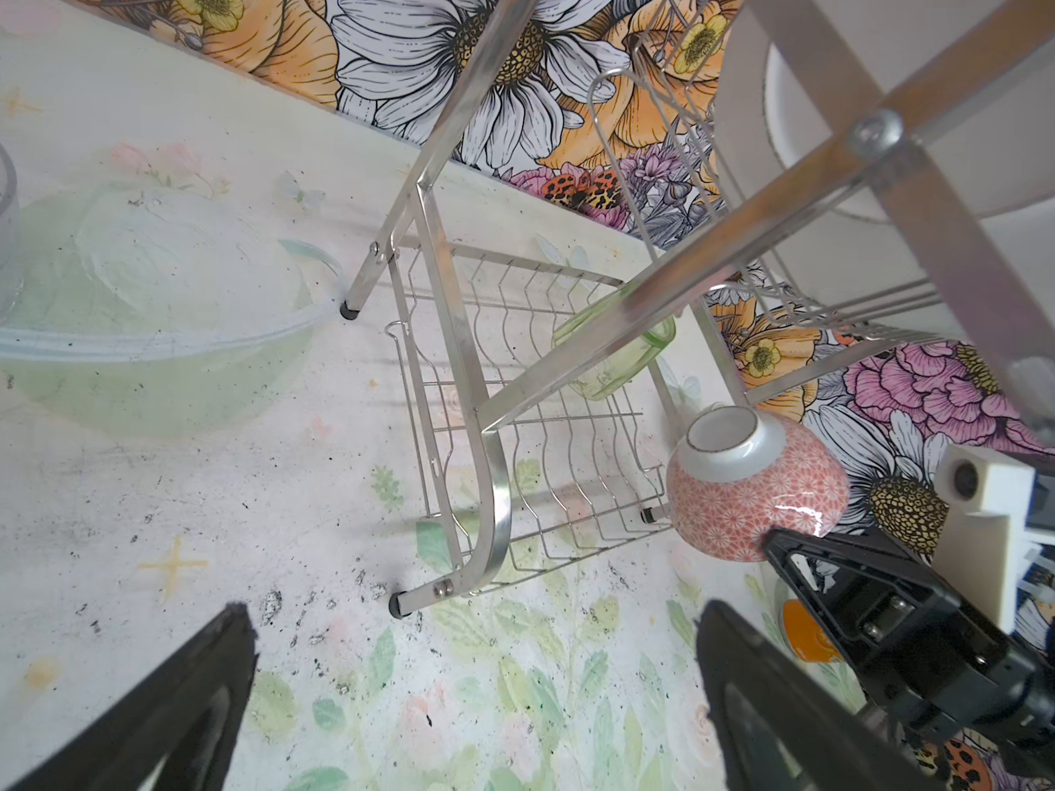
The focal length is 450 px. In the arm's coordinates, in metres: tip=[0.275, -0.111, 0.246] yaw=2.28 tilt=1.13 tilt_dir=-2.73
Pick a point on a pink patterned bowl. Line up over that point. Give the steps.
Pink patterned bowl: at (756, 476)
Spot straight below the gripper: (255, 674)
Gap right in the picture ~ 0.243 m
Gap up in the picture ~ 0.097 m
Picture right, in the arm's axes = (cos(yaw), sin(yaw)) = (cos(2.28), sin(2.28)) = (-0.651, 0.759)
Picture up, in the arm's axes = (-sin(yaw), cos(yaw)) = (-0.759, -0.651)
Move = gap right * picture right + gap up * picture up = 0.243 * (-0.651, 0.759) + 0.097 * (-0.759, -0.651) = (-0.232, 0.121) m
New position = tip + move = (0.275, -0.111) + (-0.232, 0.121) = (0.043, 0.010) m
Length of the move = sqrt((-0.232)**2 + 0.121**2) = 0.262 m
Lined up already (within 0.02 m)? 0.262 >= 0.02, so no
